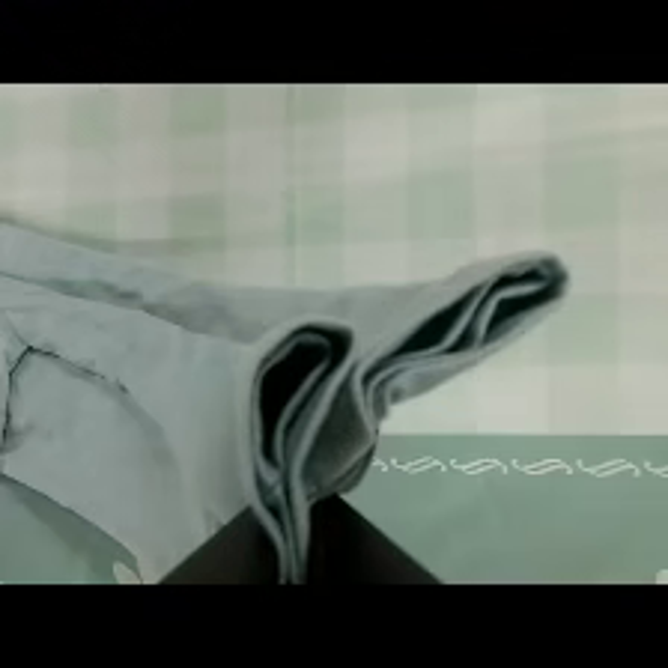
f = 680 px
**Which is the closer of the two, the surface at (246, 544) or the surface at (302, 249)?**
The surface at (246, 544).

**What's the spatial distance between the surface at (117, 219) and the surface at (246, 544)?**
360 mm.

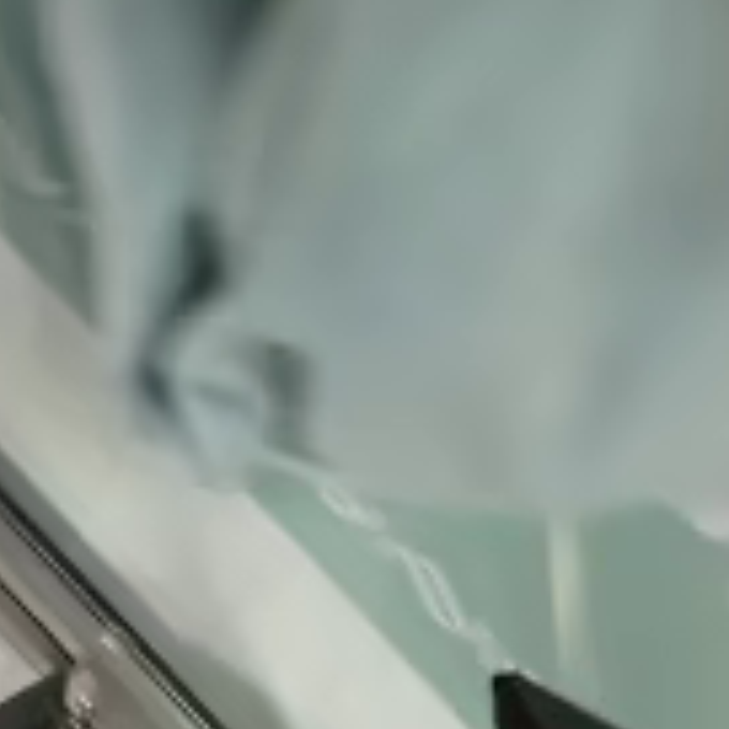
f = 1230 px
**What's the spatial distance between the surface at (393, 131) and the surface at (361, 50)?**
17 mm.

